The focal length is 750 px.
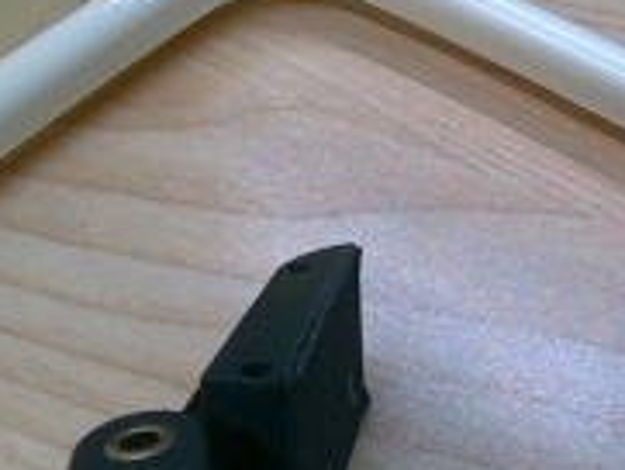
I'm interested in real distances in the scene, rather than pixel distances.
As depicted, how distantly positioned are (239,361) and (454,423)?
4.5 centimetres

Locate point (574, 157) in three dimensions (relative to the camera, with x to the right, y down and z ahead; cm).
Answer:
(4.5, -1.4, 12.4)

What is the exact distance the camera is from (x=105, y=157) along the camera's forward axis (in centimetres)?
14.1

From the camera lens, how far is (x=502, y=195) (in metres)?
0.123

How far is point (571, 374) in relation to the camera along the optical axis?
0.341 feet

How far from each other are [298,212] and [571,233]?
0.045 meters

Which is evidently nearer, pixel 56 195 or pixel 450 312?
pixel 450 312

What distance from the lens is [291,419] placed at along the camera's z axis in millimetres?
67

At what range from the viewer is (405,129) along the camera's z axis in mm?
134

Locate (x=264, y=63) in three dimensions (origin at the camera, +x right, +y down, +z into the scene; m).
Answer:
(-0.008, -0.032, 0.148)

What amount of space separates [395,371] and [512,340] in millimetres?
18

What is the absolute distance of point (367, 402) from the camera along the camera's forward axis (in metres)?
0.108

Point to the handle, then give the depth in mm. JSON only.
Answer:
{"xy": [609, 67], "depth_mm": 119}

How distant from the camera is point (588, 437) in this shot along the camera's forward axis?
0.098 m

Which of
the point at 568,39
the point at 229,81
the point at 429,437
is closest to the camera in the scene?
the point at 429,437

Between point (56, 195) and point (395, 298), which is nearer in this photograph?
point (395, 298)

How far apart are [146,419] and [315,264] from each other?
28 millimetres

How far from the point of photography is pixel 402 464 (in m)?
0.102
